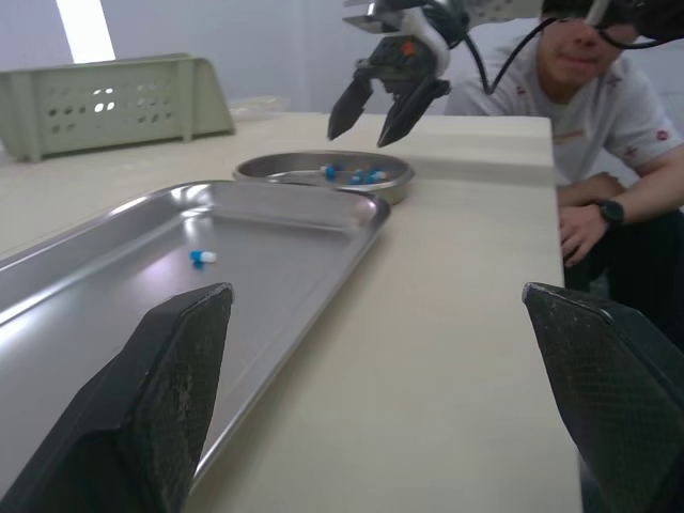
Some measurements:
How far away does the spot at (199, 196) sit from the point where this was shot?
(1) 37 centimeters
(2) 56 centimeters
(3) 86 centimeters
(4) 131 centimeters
1
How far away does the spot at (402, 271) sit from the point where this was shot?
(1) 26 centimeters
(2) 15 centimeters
1
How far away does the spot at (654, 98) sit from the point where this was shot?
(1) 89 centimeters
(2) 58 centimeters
1
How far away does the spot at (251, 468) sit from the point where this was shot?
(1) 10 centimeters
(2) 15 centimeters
2
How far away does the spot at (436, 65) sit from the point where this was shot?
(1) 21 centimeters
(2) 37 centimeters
2
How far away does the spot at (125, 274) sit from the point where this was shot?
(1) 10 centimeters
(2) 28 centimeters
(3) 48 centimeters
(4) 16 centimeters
2
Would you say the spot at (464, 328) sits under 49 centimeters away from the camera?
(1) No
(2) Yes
2
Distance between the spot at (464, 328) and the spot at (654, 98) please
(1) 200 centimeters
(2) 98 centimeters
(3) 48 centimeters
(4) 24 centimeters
2
